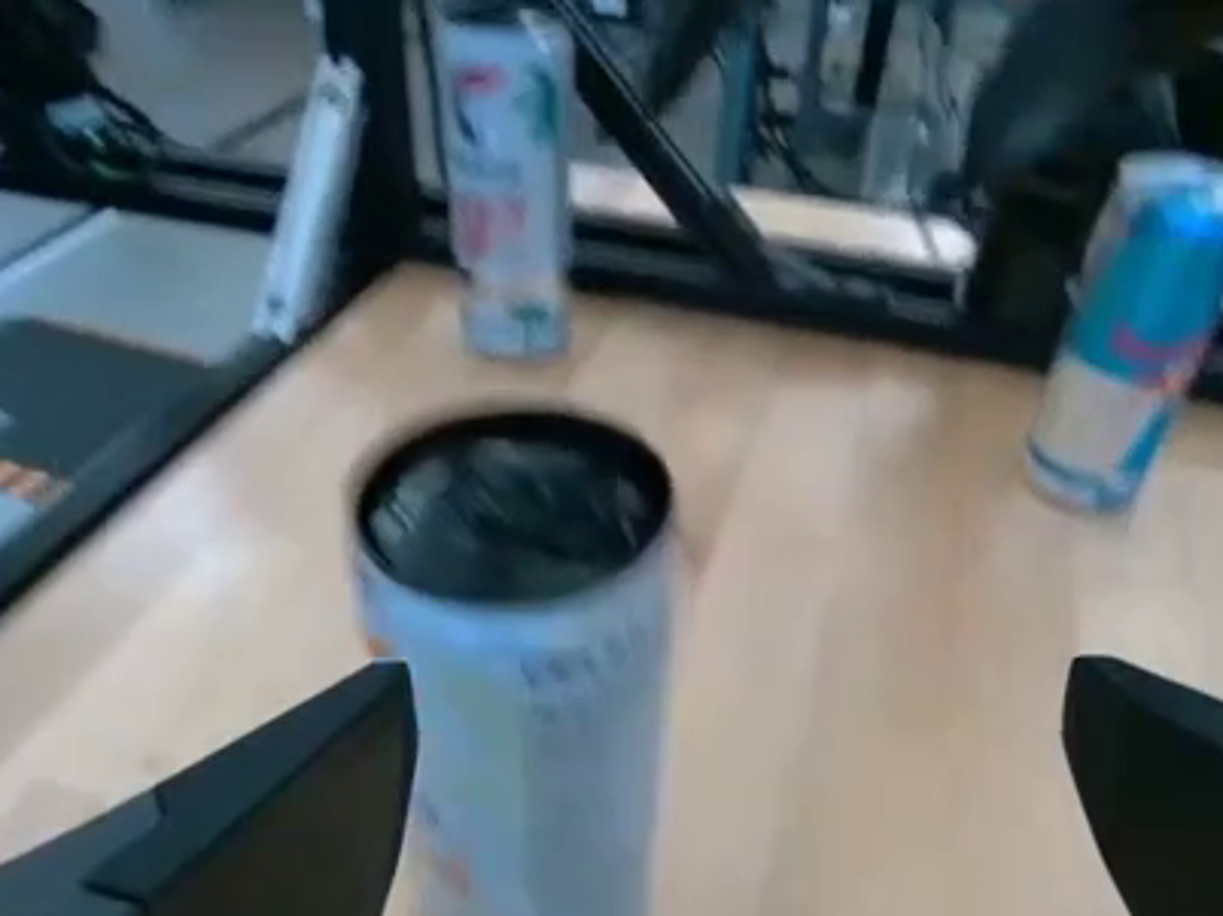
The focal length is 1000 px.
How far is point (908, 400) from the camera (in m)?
0.490
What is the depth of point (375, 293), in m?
0.552
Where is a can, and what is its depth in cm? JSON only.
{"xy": [503, 50], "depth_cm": 40.4}
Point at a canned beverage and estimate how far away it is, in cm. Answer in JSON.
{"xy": [1139, 336], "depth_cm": 37.2}
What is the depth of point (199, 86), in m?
3.030
